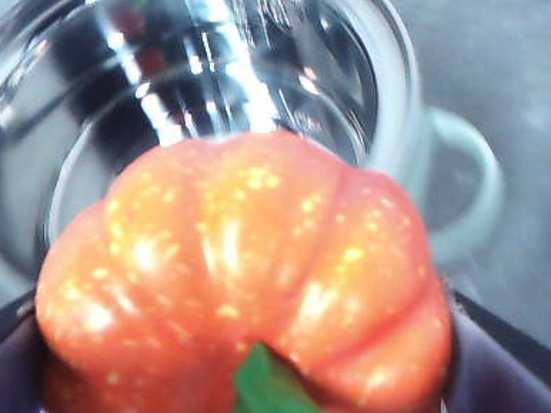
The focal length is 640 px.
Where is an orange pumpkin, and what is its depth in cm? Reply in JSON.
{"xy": [224, 246], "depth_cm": 10.8}
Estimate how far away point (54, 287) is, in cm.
11.5
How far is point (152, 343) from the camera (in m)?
0.108
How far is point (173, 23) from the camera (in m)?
0.395
